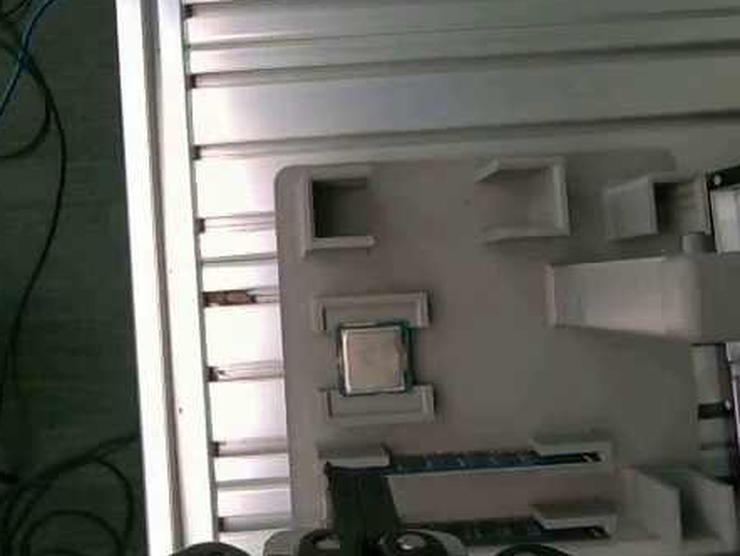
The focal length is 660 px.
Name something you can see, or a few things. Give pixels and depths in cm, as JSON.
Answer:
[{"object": "small silvery square cpu", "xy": [372, 359], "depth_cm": 33.9}]

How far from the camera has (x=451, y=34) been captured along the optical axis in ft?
1.198

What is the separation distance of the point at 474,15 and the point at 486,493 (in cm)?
25.8

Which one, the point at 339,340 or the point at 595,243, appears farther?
the point at 595,243

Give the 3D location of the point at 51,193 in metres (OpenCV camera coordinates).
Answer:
(-0.577, -0.152, 1.146)

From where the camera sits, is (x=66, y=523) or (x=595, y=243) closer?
(x=595, y=243)

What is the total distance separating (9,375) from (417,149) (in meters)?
1.054

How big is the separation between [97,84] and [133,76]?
920mm

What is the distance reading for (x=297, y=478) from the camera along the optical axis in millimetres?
348

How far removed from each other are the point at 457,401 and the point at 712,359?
5.64 inches

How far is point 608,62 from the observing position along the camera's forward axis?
0.373 metres

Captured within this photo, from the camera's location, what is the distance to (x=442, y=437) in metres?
0.356

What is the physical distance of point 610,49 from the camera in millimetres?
375

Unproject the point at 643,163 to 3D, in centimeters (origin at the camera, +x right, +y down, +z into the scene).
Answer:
(14.8, -6.3, 37.0)

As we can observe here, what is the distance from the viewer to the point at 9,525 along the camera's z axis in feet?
3.736

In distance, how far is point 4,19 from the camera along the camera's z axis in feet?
3.724

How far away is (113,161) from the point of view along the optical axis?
3.797 ft
